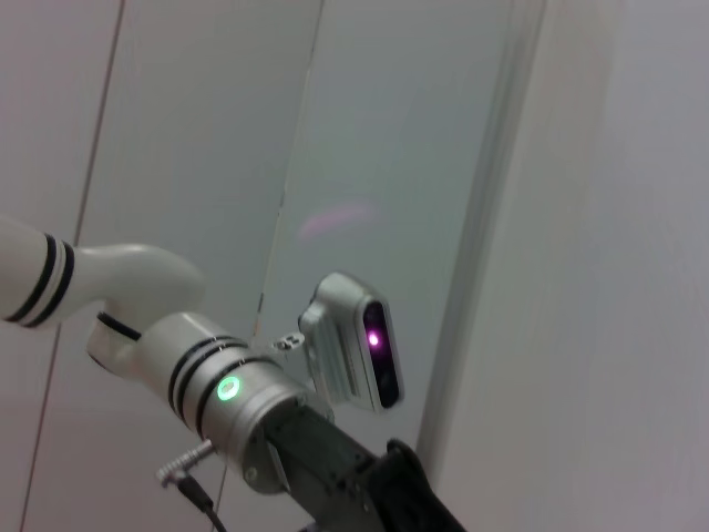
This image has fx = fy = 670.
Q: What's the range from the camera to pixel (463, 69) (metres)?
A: about 1.34m
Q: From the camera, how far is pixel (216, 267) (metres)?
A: about 1.50m
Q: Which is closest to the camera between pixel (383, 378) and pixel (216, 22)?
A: pixel (383, 378)
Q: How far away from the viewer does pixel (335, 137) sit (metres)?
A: about 1.42m
